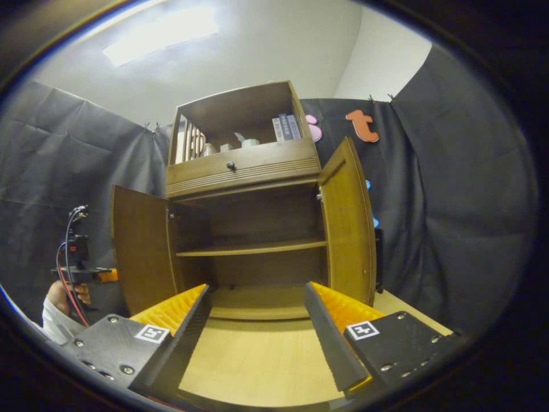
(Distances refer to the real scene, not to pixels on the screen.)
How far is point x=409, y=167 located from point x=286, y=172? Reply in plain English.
Straight line: 0.885 m.
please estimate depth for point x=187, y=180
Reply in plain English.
About 0.586 m from the camera.
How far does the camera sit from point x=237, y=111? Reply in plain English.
0.849 m.
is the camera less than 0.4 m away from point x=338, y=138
no
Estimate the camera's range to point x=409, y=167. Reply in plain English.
0.891 m.
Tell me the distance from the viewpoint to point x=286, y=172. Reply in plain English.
0.566 m or so.
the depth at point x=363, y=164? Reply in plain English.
0.940 m from the camera.
